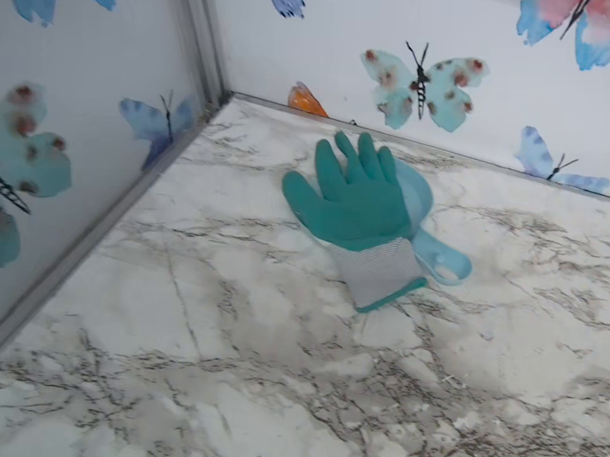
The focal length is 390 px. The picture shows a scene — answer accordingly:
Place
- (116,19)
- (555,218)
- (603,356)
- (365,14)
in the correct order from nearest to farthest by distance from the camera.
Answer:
(603,356)
(555,218)
(365,14)
(116,19)

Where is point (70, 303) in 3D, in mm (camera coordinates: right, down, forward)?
(-178, 58, 363)

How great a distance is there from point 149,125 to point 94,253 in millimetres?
201

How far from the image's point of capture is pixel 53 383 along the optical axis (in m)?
0.320

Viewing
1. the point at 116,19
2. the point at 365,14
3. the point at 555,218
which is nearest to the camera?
the point at 555,218

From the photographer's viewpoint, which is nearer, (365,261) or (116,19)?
(365,261)

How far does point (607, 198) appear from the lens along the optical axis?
0.418m

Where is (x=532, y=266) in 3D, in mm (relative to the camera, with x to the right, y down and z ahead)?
(232, 35, 357)

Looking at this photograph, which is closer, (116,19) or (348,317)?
(348,317)

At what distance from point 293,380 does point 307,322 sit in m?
0.048

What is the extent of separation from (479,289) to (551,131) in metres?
0.233

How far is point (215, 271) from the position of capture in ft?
1.227

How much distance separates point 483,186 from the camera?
0.435 meters

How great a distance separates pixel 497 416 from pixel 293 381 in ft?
0.530

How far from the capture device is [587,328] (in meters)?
0.307

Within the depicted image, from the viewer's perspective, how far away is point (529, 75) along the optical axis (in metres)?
0.407

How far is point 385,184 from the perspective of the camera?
0.404 m

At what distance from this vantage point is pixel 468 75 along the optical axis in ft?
1.430

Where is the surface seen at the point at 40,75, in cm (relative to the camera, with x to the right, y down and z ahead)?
(-22.6, -12.5, 43.4)

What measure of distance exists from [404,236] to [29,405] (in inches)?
11.58

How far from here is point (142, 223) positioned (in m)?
0.413

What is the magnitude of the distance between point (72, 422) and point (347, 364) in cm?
18.7

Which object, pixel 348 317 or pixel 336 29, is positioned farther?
pixel 336 29
